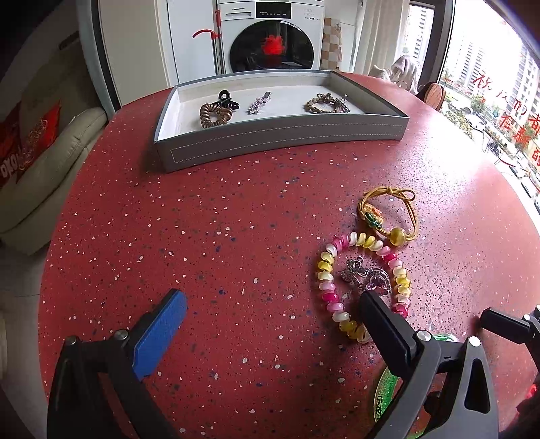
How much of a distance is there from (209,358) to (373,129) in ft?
0.849

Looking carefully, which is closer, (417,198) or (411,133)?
(417,198)

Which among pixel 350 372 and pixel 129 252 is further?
pixel 129 252

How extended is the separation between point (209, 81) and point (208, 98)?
3.2 centimetres

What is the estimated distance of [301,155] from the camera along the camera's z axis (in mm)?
188

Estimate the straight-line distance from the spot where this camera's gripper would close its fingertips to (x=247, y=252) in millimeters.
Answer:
27

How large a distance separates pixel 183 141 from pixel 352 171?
153mm

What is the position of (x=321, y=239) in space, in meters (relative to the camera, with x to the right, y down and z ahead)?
(0.033, 0.006, 0.137)

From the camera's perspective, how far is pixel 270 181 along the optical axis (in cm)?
16.8

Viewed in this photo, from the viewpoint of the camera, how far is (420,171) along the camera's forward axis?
187 millimetres

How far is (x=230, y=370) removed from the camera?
92 millimetres

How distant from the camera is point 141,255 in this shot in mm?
130

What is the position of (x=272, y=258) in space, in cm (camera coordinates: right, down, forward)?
(0.0, 1.7, 13.0)

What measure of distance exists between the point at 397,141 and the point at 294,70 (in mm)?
223

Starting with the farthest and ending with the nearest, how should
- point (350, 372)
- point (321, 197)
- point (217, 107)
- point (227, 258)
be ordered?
point (217, 107)
point (321, 197)
point (227, 258)
point (350, 372)

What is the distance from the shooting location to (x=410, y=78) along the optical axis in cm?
58.8

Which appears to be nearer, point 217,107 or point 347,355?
point 347,355

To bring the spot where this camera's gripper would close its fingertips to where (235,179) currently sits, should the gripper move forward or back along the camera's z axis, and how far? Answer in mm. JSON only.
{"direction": "forward", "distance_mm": 39}

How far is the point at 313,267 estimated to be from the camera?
12.6 centimetres

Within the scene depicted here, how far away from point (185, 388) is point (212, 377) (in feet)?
0.063

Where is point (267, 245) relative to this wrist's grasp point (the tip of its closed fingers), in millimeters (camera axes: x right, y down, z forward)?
(-3, -25, 4)

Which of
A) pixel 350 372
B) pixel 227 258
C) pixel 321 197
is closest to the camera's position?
pixel 350 372

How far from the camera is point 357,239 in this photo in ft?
0.446

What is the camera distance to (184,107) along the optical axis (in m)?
0.267

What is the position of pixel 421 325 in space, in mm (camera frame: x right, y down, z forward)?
(98, 62, 101)

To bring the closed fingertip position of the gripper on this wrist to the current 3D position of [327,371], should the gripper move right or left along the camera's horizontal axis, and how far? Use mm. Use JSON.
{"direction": "right", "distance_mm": 30}

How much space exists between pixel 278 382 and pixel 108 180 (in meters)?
0.253
